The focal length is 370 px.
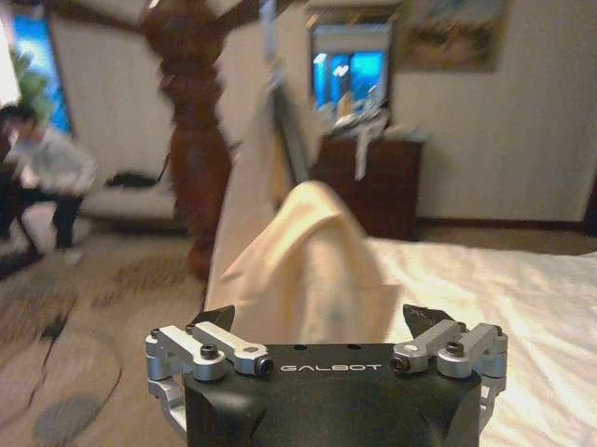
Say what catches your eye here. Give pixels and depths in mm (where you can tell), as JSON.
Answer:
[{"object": "dark wooden stand post", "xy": [196, 141], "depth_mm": 419}, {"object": "clothes", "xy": [304, 270]}]

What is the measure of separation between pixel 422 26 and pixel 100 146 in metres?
3.25

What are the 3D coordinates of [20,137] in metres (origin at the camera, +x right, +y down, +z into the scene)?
(-2.117, -0.692, 2.759)

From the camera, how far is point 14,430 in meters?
1.48

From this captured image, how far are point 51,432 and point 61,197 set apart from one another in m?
2.09

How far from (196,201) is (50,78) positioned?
4373 millimetres

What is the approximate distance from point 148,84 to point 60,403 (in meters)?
2.87

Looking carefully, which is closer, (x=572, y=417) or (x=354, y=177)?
(x=572, y=417)

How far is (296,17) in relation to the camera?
3076mm

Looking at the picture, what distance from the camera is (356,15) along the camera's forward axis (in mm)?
2995

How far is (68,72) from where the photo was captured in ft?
11.55

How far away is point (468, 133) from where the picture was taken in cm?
328.4

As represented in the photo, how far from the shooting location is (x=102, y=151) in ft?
12.33

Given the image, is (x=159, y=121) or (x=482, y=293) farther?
(x=159, y=121)

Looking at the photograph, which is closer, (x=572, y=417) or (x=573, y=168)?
(x=572, y=417)

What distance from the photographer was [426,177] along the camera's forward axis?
11.374ft

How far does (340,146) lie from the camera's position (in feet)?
9.67

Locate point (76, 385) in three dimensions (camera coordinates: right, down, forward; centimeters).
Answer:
(-105.5, 74.0, 171.3)
